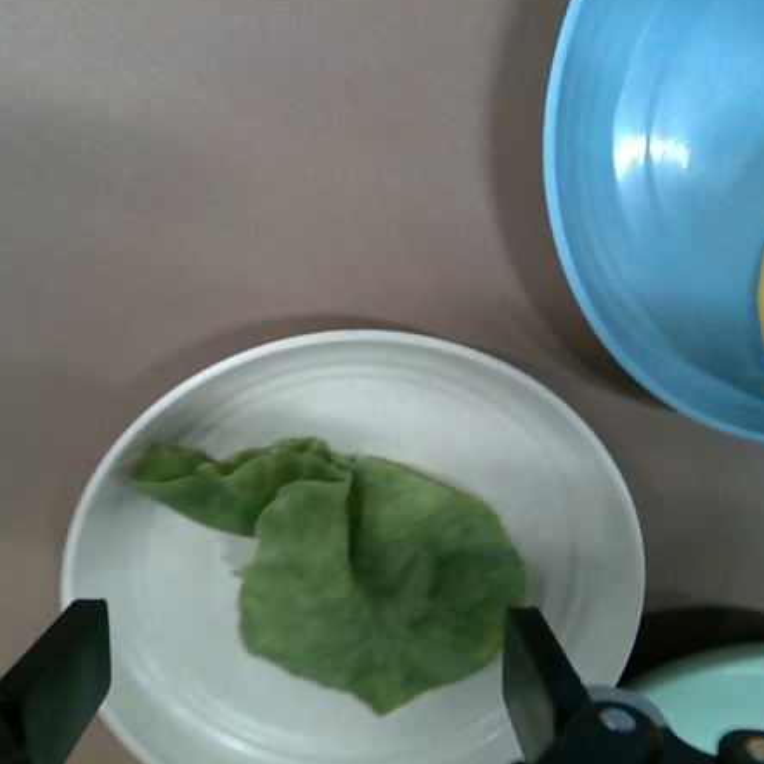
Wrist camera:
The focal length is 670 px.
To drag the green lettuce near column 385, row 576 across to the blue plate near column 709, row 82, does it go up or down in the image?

up

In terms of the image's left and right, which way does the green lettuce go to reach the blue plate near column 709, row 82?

right

